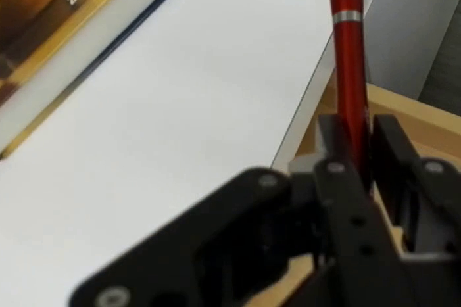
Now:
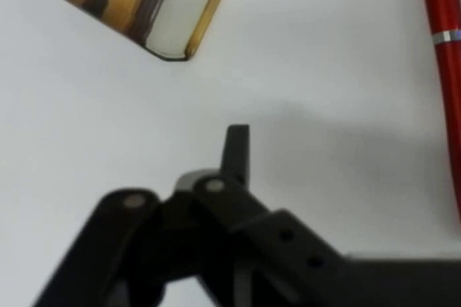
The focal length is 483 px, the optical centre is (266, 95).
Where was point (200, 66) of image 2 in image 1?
[6, 166]
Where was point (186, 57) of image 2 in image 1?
out of view
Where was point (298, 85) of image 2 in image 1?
[59, 205]
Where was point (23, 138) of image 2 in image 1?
out of view
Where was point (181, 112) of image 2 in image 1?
out of view
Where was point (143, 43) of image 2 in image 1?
out of view
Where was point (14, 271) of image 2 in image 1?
out of view
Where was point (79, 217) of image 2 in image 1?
out of view
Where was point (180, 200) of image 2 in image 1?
on the gripper
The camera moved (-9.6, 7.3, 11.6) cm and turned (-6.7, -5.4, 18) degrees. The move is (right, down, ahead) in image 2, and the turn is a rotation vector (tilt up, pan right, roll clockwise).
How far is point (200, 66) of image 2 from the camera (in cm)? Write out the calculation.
Match in image 1: (6, 166)
Lens distortion: small
Corrected for the turn = (6, 166) rotated by (6.7, 5.4, -18) degrees = (89, 173)
Shift in x = 89 − 200 = -111 px
Pixels from centre = 89 − 266 = -177 px
Depth = (focal length × move right − pixels from centre × move ahead) / shift = (483 × (-9.6) − (-177) × 11.6) / (-111) = (-4636.8 − (-2053.2)) / (-111) = -2583.6 / (-111) = 23.3 cm
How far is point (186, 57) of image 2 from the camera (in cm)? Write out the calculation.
Match in image 1: out of view, so can't triangulate
Depth by eye ≈ 23.9 cm
